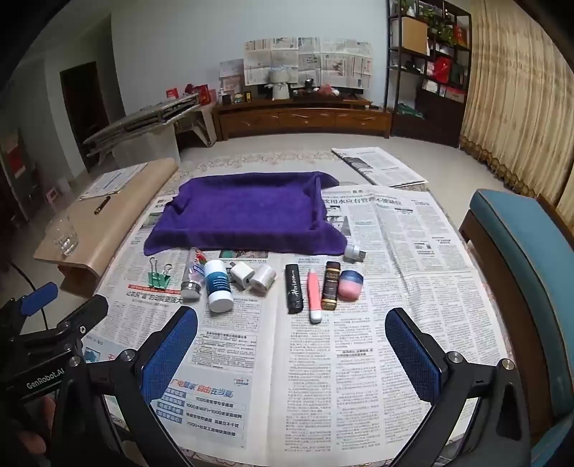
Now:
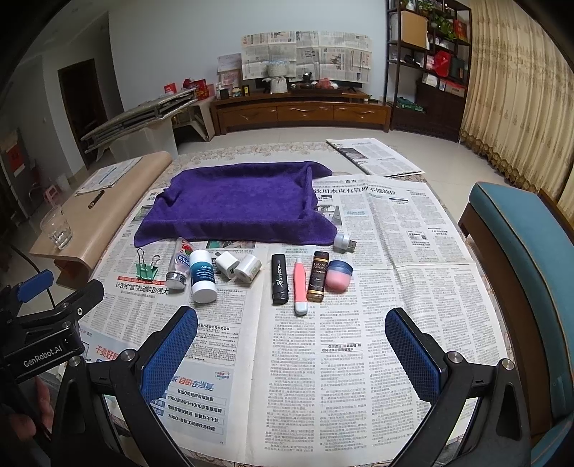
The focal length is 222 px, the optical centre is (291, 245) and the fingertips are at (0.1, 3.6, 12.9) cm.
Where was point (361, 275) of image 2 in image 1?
[371, 283]
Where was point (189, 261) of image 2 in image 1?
[204, 271]
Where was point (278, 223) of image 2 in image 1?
[289, 234]
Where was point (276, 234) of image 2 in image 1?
[287, 244]
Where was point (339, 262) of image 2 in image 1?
[350, 272]
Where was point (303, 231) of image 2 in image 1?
[315, 241]
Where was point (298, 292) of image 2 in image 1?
[313, 301]
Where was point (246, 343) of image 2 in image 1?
[264, 350]
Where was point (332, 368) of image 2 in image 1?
[347, 372]
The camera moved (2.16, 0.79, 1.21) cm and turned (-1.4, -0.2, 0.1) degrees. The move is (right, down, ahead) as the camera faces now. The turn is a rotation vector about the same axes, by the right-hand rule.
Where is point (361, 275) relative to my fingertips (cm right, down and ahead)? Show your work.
In image 1: (371, 283)
Lens distortion: too large to triangulate
Estimated depth ~ 31.3 cm
Right of the camera ~ 10.4 cm
Down from the camera ~ 4.4 cm
From the fingertips = (right, down, depth) - fingertips = (10.4, 4.4, 31.3) - (0.1, 3.6, 12.9) = (10.3, 0.8, 18.4) cm
Between the fingers? no
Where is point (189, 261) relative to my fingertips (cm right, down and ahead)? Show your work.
In image 1: (204, 271)
Lens distortion: too large to triangulate
Estimated depth ~ 30.6 cm
Right of the camera ~ -15.1 cm
Down from the camera ~ 2.4 cm
From the fingertips = (right, down, depth) - fingertips = (-15.1, 2.4, 30.6) - (0.1, 3.6, 12.9) = (-15.2, -1.2, 17.7) cm
Between the fingers? no
